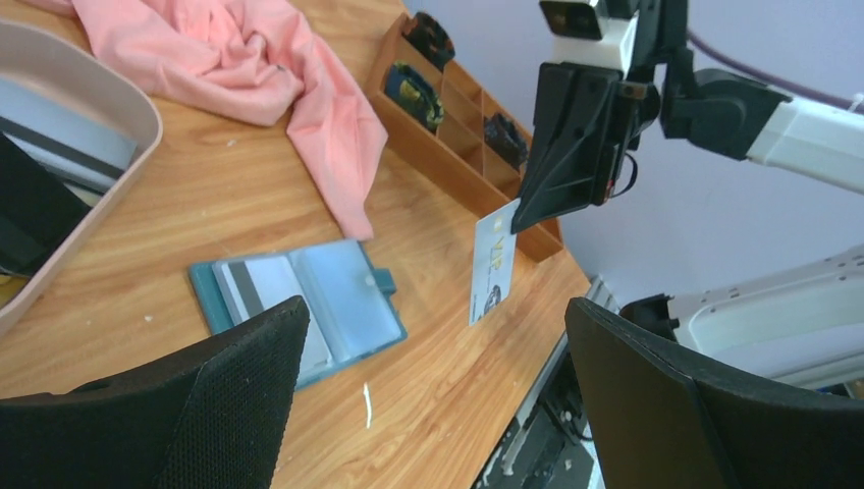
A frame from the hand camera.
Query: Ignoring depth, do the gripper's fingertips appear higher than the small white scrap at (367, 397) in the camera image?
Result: Yes.
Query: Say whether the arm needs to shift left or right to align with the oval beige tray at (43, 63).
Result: Left.
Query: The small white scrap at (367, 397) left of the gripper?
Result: Yes.
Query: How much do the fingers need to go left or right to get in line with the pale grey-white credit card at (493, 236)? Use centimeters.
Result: 3.5 cm to the right.
